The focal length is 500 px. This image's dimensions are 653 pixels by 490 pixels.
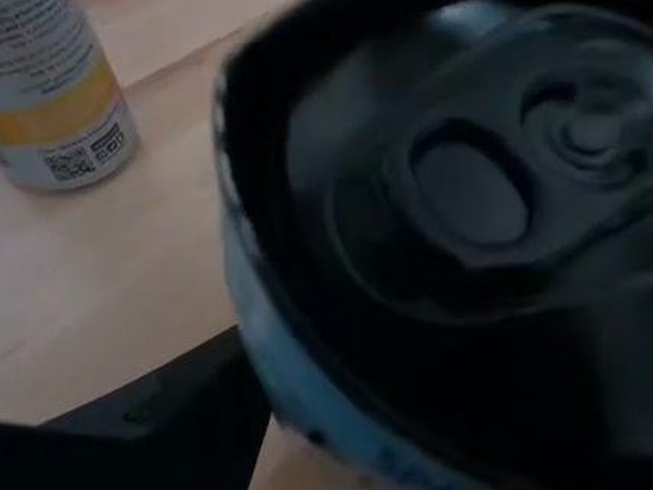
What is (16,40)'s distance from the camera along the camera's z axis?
0.560 feet

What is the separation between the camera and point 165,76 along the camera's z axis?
270 mm

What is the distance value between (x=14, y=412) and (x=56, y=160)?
0.095 m

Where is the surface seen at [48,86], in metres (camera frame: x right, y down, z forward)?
(-0.095, -0.055, 0.187)

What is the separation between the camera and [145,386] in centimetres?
7.0

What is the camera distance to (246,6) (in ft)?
0.989

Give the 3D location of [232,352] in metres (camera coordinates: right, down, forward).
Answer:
(-0.015, 0.017, 0.082)

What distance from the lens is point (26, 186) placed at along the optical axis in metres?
0.226

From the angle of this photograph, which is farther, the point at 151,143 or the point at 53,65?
the point at 151,143

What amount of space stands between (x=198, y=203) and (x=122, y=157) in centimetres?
4.0

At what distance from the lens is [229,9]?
0.981 feet

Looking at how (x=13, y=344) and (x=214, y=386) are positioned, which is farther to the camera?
(x=13, y=344)

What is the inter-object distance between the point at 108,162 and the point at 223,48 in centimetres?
9.7

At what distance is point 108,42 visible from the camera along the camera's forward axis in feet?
0.921

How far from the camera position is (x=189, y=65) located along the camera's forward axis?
27.5 centimetres

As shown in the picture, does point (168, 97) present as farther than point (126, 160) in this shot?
Yes

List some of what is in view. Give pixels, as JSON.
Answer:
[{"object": "dark-topped can", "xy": [546, 214]}]

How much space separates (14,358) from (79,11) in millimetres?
127
